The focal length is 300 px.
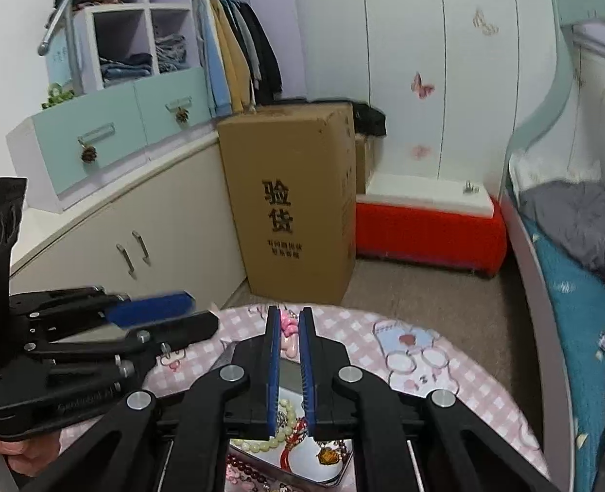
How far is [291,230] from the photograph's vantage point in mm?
1160

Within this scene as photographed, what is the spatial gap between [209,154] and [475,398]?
1.076m

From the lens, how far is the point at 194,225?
40.64 inches

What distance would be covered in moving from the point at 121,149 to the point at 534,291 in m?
1.472

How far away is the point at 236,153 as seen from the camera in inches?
40.98

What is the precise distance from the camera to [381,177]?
1.548m

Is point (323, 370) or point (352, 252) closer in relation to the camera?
point (323, 370)

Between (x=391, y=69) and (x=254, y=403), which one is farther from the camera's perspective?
(x=391, y=69)

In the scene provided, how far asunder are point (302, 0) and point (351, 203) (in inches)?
44.32

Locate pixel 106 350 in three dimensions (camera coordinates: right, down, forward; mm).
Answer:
(-84, 46, 105)

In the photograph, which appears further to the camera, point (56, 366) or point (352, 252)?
point (352, 252)

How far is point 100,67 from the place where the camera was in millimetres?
634

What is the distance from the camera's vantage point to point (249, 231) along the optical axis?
1238mm

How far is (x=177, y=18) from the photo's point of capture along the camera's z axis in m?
0.889

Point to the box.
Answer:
(332,482)

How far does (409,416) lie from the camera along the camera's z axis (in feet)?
0.220

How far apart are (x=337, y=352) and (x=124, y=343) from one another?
9.4cm

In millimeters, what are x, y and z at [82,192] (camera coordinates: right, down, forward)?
(-637, -155, 690)
